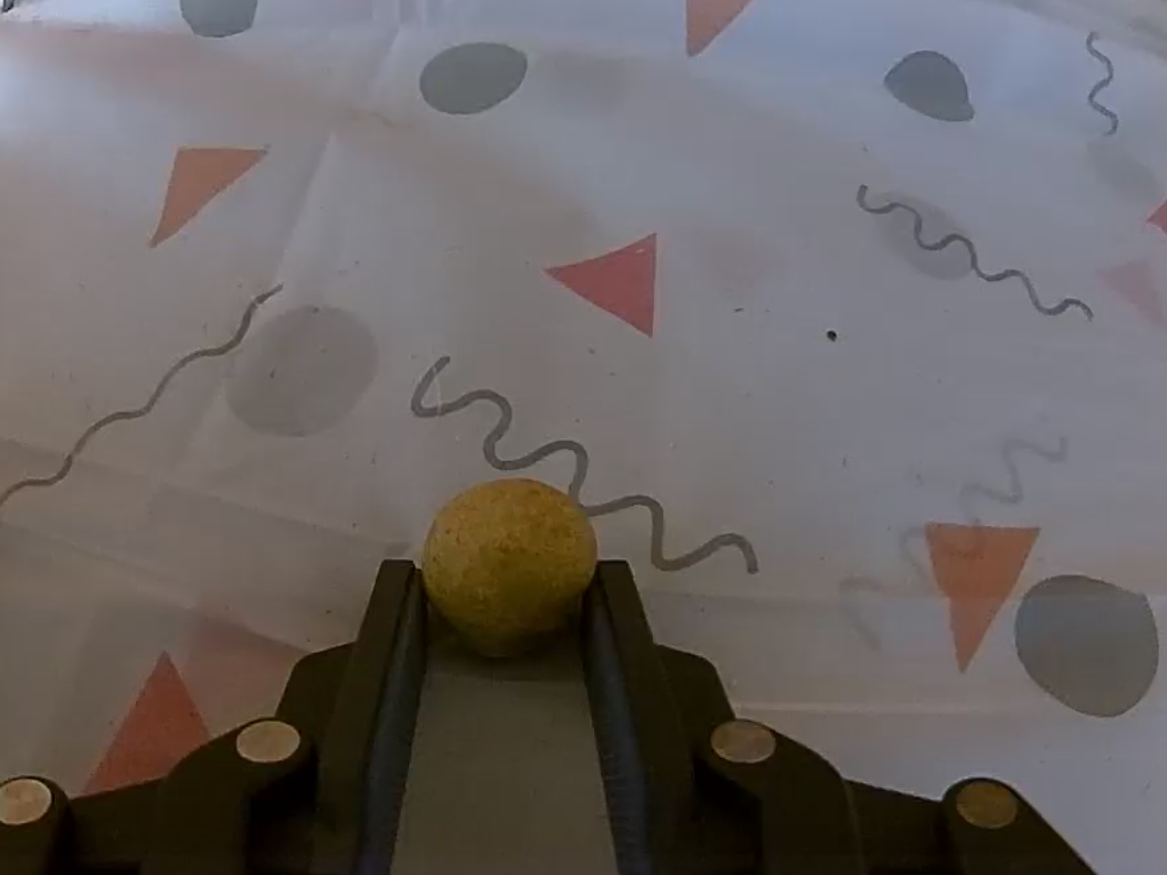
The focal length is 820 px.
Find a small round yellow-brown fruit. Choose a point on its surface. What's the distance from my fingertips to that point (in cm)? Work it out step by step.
Where the fingertips would meet: at (508, 591), depth ~ 12.9 cm
Small round yellow-brown fruit: at (508, 568), depth ~ 10.7 cm
Forward = object depth - fingertip depth = 10.7 - 12.9 = -2.2 cm
Right of the fingertips ~ 0.0 cm
Down from the fingertips ~ -0.9 cm
Straight-line distance = sqrt(forward**2 + right**2 + down**2) = sqrt((-2.2)**2 + 0.0**2 + (-0.9)**2) = 2.4 cm
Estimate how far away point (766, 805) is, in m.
0.067
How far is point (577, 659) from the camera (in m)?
0.115
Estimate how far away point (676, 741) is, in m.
0.078
